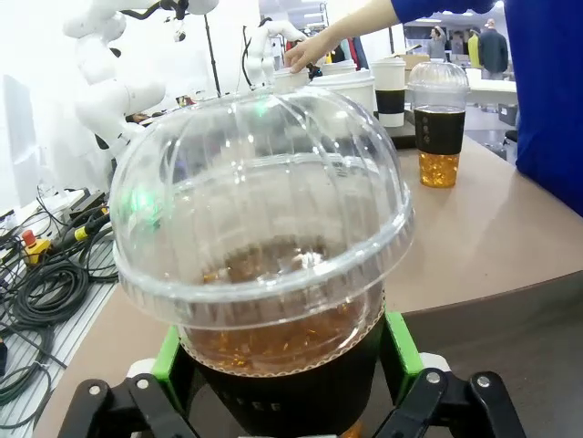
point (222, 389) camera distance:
10 cm
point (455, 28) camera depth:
468 cm
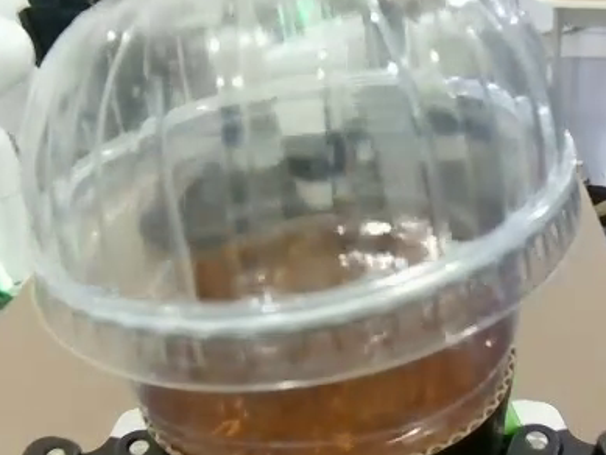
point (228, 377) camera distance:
7 cm
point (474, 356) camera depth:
8 cm
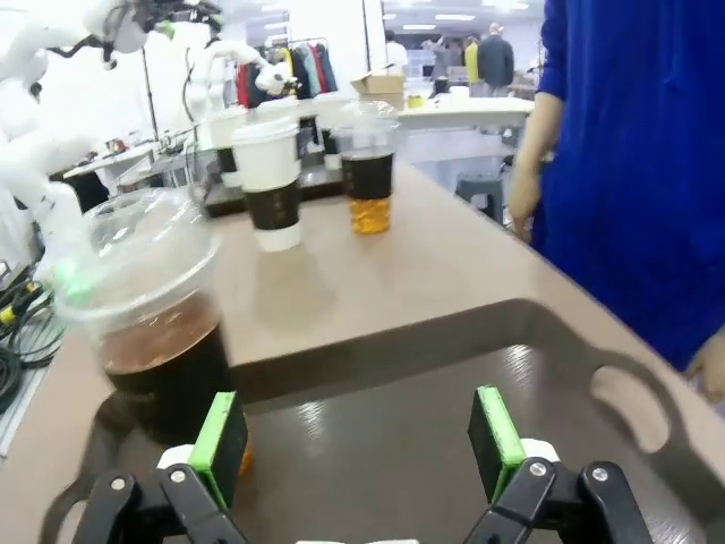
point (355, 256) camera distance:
52 cm
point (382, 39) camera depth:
464 cm
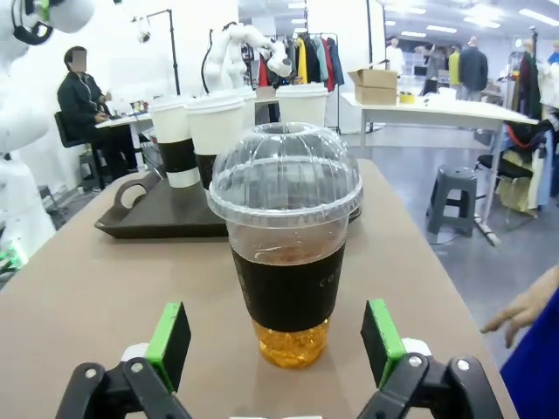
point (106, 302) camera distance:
31 cm
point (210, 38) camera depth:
232 cm
